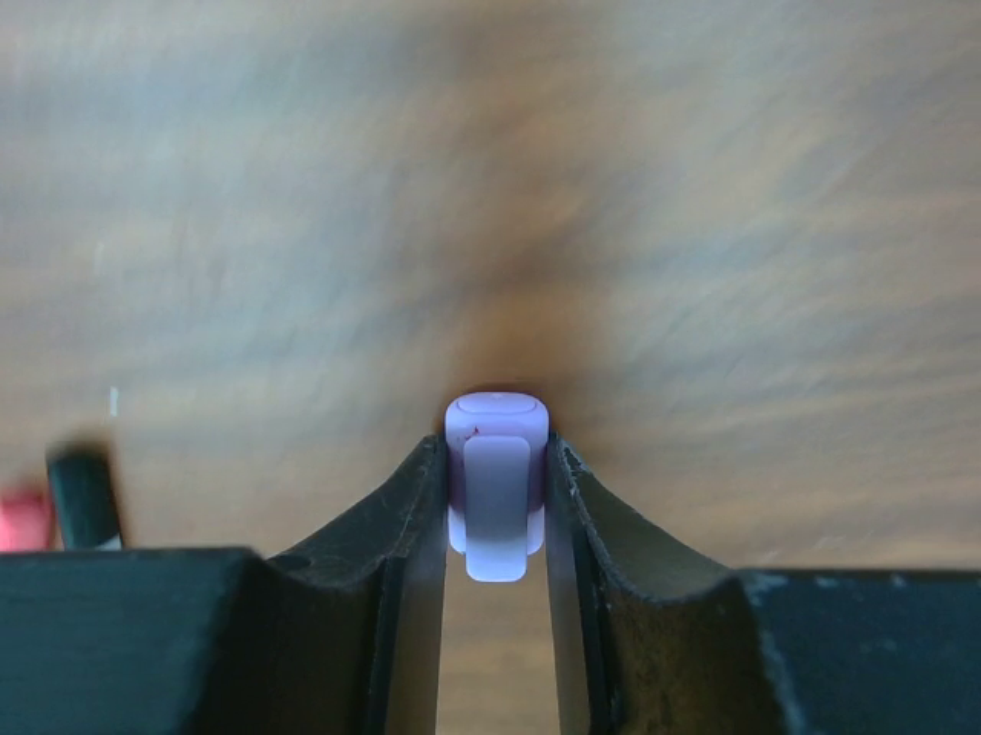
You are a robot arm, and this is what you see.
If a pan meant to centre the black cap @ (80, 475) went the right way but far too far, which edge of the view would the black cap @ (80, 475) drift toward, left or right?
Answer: right
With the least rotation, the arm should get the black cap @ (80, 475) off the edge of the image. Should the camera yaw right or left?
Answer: right
